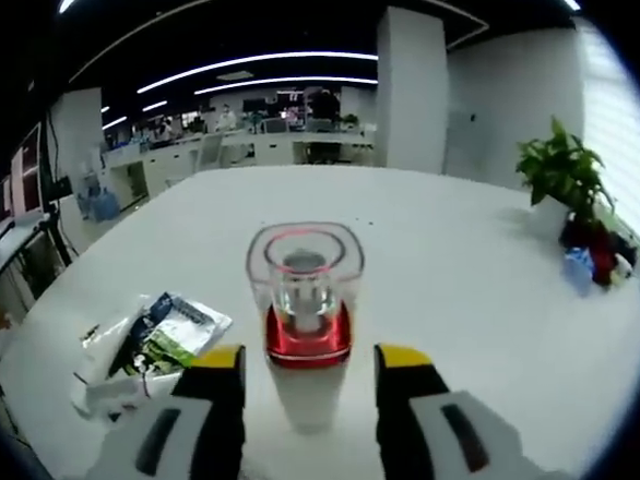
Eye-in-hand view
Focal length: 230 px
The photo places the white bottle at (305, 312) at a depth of 8 cm.
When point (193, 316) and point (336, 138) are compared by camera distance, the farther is point (336, 138).
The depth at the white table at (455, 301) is 27 cm.
